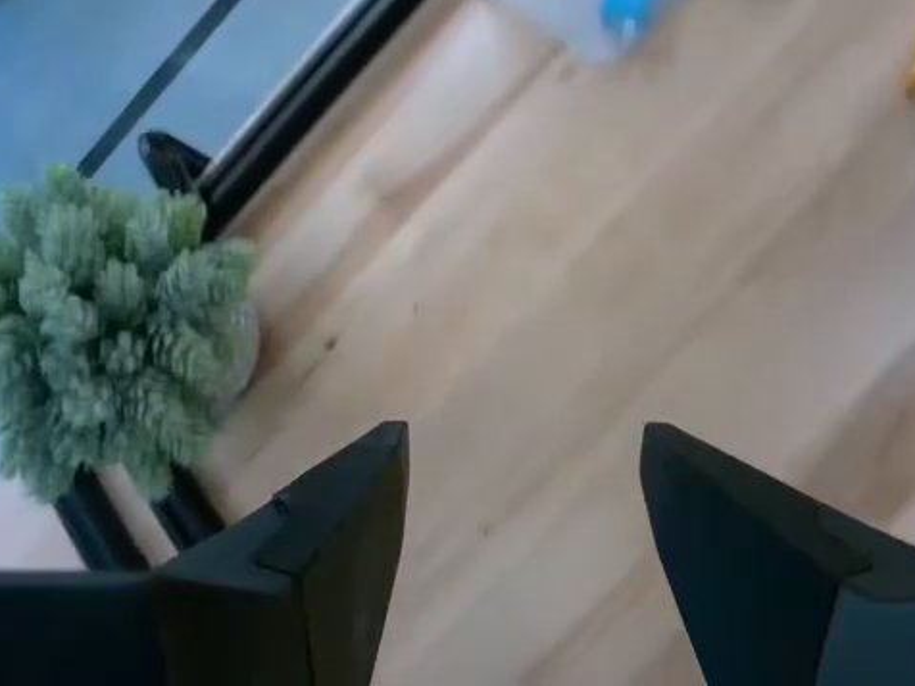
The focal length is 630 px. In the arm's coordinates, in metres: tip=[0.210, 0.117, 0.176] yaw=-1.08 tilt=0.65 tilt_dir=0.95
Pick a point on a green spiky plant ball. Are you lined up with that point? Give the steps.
Green spiky plant ball: at (102, 341)
Where the gripper would land if lowered vertically: (637, 475)
Gap right in the image ~ -0.198 m
Gap up in the image ~ 0.054 m
Image right, in the arm's axes = (cos(yaw), sin(yaw)) = (cos(-1.08), sin(-1.08)) = (0.471, -0.882)
Image up, in the arm's axes = (-sin(yaw), cos(yaw)) = (0.882, 0.471)
Move = gap right * image right + gap up * image up = -0.198 * (0.471, -0.882) + 0.054 * (0.882, 0.471) = (-0.046, 0.200) m
Target = tip + move = (0.210, 0.117) + (-0.046, 0.200) = (0.164, 0.317) m
Length of the move = sqrt((-0.046)**2 + 0.200**2) = 0.205 m
Lined up (within 0.02 m)? 0.205 >= 0.02, so no
